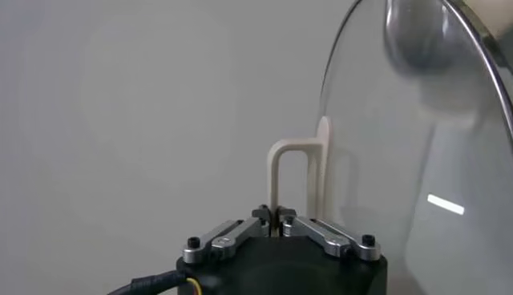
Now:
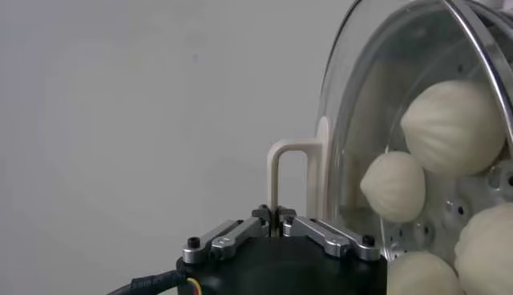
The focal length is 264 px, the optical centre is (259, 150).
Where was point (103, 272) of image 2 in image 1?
[136, 144]
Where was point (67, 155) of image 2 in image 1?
[103, 17]
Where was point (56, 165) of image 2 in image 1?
[92, 29]
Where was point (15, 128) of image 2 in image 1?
out of view
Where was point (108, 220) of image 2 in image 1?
[141, 89]
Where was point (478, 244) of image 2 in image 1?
out of view
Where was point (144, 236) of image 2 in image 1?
[177, 105]
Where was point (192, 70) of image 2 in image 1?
out of view
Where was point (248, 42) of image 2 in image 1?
out of view
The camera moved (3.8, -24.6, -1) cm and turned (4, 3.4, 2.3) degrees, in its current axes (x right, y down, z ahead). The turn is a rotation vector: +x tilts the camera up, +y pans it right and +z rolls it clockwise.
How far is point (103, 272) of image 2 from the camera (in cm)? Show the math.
In image 1: (136, 144)
Lens distortion: small
With the camera's turn undone = (136, 144) rotated by (-4, -3.4, -2.3) degrees = (116, 168)
Disparity in y = 168 - 272 = -104 px
Pixels from centre = 168 - 150 = 18 px
Depth = (focal length · move down - pixels from centre · move ahead) / disparity = (264 · (-24.6) - 18 · (-1)) / (-104) = (-6494.4 - (-18)) / (-104) = -6476.4 / (-104) = 62.3 cm
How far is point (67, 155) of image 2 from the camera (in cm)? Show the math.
In image 1: (103, 17)
Lens distortion: small
With the camera's turn undone = (103, 17) rotated by (-4, -3.4, -2.3) degrees = (82, 41)
Disparity in y = 41 - 155 = -114 px
Pixels from centre = 41 - 150 = -109 px
Depth = (focal length · move down - pixels from centre · move ahead) / disparity = (264 · (-24.6) - (-109) · (-1)) / (-114) = (-6494.4 - 109) / (-114) = -6603.4 / (-114) = 57.9 cm
